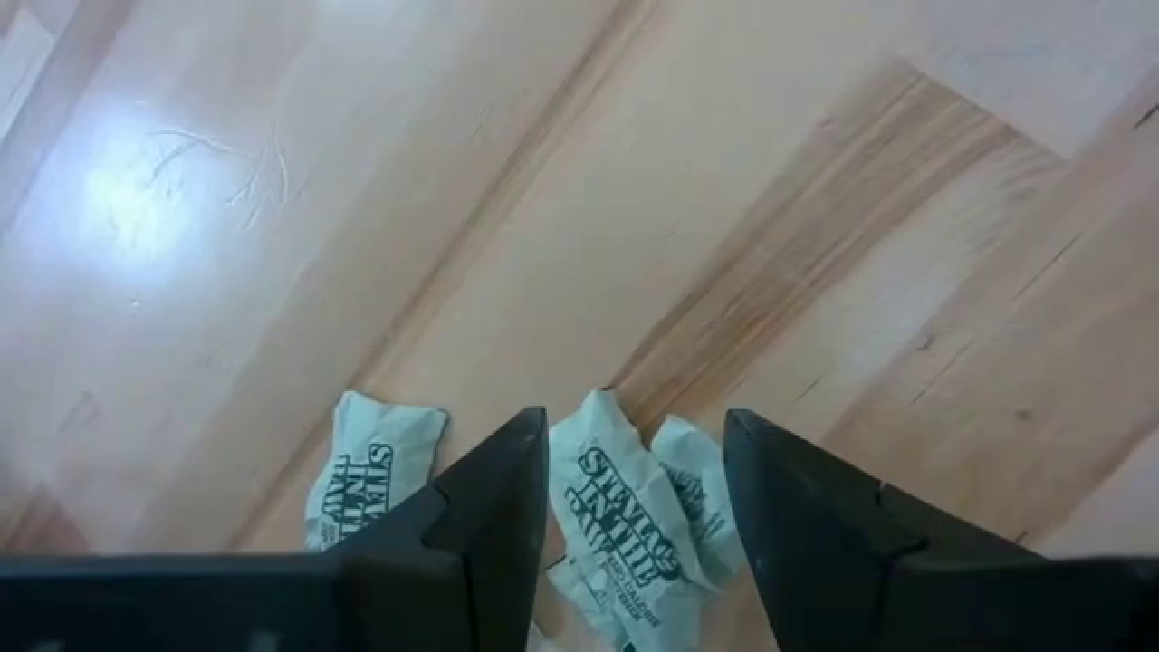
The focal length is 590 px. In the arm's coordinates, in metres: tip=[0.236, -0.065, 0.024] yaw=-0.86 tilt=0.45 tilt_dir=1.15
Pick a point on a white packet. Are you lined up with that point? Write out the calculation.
White packet: at (685, 450)
Spot straight below the gripper: (652, 419)
Error right in the image: about 0.007 m
Error up in the image: about -0.007 m
Image right, in the arm's axes = (cos(yaw), sin(yaw)) = (cos(-0.86), sin(-0.86)) = (0.652, -0.758)
Image up, in the arm's axes = (-sin(yaw), cos(yaw)) = (0.758, 0.652)
Move = error right * image right + error up * image up = 0.007 * (0.652, -0.758) + (-0.007) * (0.758, 0.652) = (-0.001, -0.010) m
Goal = tip + move = (0.236, -0.065) + (-0.001, -0.010) = (0.235, -0.075) m
Distance to move = sqrt((-0.001)^2 + (-0.010)^2) = 0.010 m
Lined up (within 0.02 m)? 0.010 < 0.02, so yes
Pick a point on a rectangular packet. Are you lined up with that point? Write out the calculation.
Rectangular packet: at (613, 495)
Spot straight below the gripper: (652, 419)
Error right in the image: about -0.009 m
Error up in the image: about -0.018 m
Image right, in the arm's axes = (cos(yaw), sin(yaw)) = (cos(-0.86), sin(-0.86)) = (0.652, -0.758)
Image up, in the arm's axes = (-sin(yaw), cos(yaw)) = (0.758, 0.652)
Move = error right * image right + error up * image up = -0.009 * (0.652, -0.758) + (-0.018) * (0.758, 0.652) = (-0.020, -0.005) m
Goal = tip + move = (0.236, -0.065) + (-0.020, -0.005) = (0.216, -0.070) m
Distance to move = sqrt((-0.020)^2 + (-0.005)^2) = 0.021 m
Lined up (within 0.02 m)? 0.021 >= 0.02, so no
